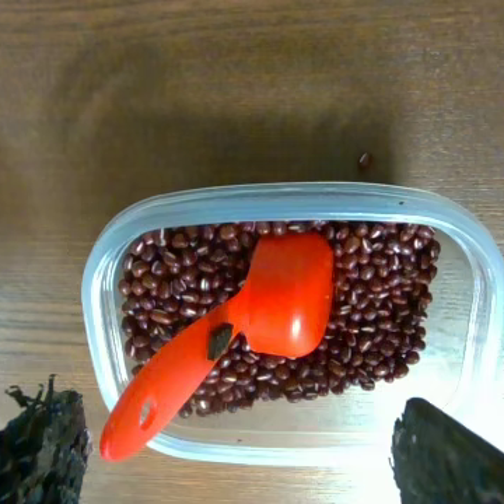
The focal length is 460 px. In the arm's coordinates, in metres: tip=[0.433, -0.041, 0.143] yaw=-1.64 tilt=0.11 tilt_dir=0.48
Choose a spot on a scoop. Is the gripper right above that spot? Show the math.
Scoop: at (276, 310)
Spot straight below the gripper: (261, 265)
Offset right in the image ≈ 0.007 m
Offset up in the image ≈ -0.017 m
Image right, in the arm's axes = (cos(yaw), sin(yaw)) = (cos(-1.64), sin(-1.64)) = (-0.069, -0.998)
Image up, in the arm's axes = (-sin(yaw), cos(yaw)) = (0.998, -0.069)
Move = offset right × image right + offset up × image up = 0.007 × (-0.069, -0.998) + (-0.017) × (0.998, -0.069) = (-0.017, -0.006) m
Goal = tip + move = (0.433, -0.041) + (-0.017, -0.006) = (0.416, -0.047) m
Distance to move = √((-0.017)² + (-0.006)²) = 0.018 m
Lined up (within 0.02 m)? 0.018 < 0.02, so yes
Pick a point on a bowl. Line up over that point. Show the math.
Bowl: at (329, 431)
Spot straight below the gripper: (261, 265)
Offset right in the image ≈ 0.031 m
Offset up in the image ≈ -0.078 m
Image right, in the arm's axes = (cos(yaw), sin(yaw)) = (cos(-1.64), sin(-1.64)) = (-0.069, -0.998)
Image up, in the arm's axes = (-sin(yaw), cos(yaw)) = (0.998, -0.069)
Move = offset right × image right + offset up × image up = 0.031 × (-0.069, -0.998) + (-0.078) × (0.998, -0.069) = (-0.080, -0.026) m
Goal = tip + move = (0.433, -0.041) + (-0.080, -0.026) = (0.353, -0.067) m
Distance to move = √((-0.080)² + (-0.026)²) = 0.084 m
Already lined up (within 0.02 m)? 0.084 ≥ 0.02, so no
